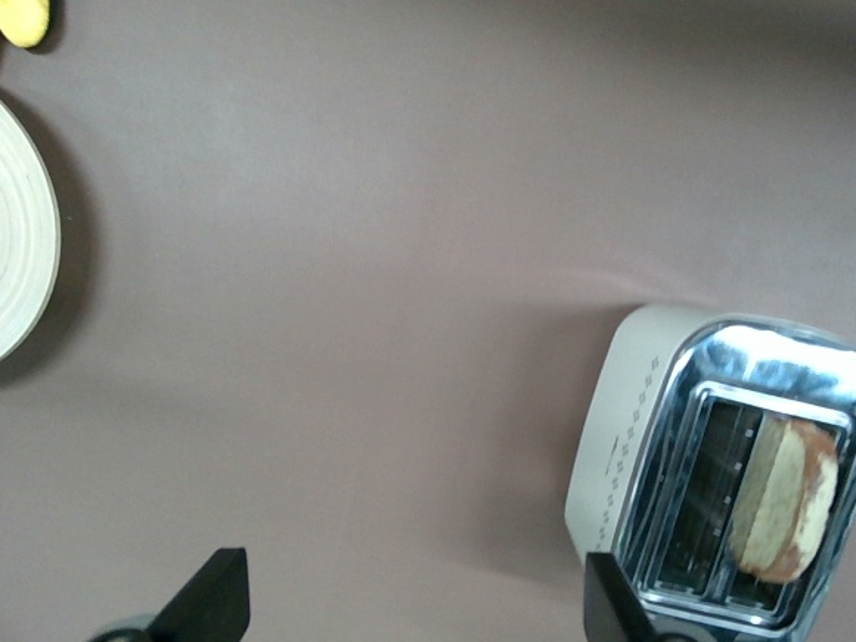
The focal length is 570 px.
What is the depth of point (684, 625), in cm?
39.6
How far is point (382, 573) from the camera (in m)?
0.585
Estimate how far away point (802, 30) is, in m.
0.508
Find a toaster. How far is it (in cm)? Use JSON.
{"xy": [633, 444], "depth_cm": 40.1}
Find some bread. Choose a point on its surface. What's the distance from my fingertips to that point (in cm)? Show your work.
Where the fingertips would meet: pixel (422, 564), depth ≈ 16.4 cm
Bread: pixel (788, 495), depth ≈ 35.8 cm
Forward = object depth - fingertip depth = 35.8 - 16.4 = 19.4 cm
Right of the fingertips ≈ 21.9 cm
Down from the fingertips ≈ 2.8 cm
Straight-line distance = √(forward² + right² + down²) = √(19.4² + 21.9² + 2.8²) = 29.4 cm
